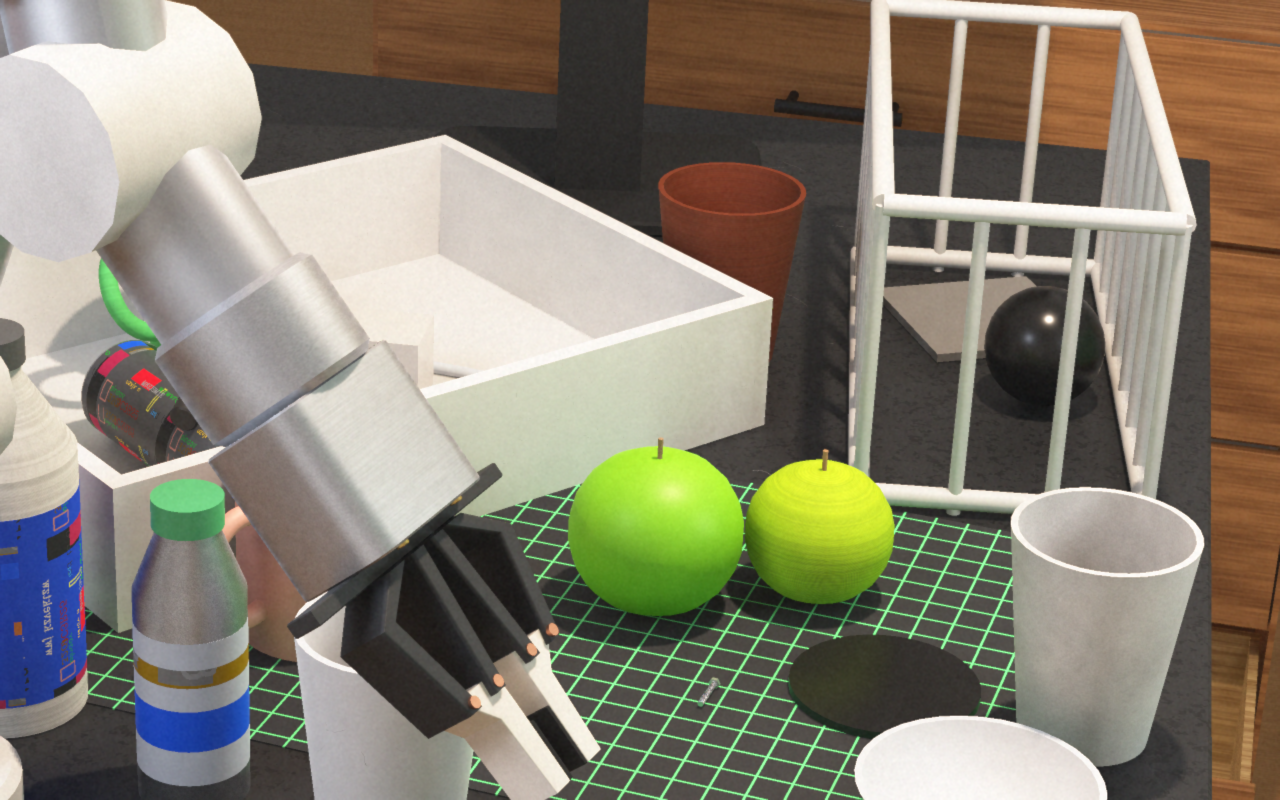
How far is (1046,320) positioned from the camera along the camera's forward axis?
1.577 m

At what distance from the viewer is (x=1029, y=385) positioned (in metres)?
1.585

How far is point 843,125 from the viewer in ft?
6.646

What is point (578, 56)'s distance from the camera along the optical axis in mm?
1824

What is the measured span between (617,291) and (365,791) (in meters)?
0.558

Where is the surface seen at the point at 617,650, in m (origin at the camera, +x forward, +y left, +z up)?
(1.348, 0.010, -0.117)

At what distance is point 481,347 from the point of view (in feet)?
5.400

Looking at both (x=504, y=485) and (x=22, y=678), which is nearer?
(x=22, y=678)

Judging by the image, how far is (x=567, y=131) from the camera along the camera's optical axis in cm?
184.5

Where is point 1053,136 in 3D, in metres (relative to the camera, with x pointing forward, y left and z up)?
(2.286, -0.327, 0.208)

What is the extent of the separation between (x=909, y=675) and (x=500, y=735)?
0.397m

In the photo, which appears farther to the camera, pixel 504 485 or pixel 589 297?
pixel 589 297

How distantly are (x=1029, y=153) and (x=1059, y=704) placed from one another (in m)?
0.567

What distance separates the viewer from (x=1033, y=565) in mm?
1239

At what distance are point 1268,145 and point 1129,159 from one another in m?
0.640

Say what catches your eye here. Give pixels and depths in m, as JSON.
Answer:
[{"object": "ball", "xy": [1037, 345], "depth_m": 1.575}, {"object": "coaster", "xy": [880, 683], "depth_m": 1.323}]

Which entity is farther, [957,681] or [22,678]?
[957,681]

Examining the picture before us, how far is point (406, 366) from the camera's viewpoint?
1535 millimetres
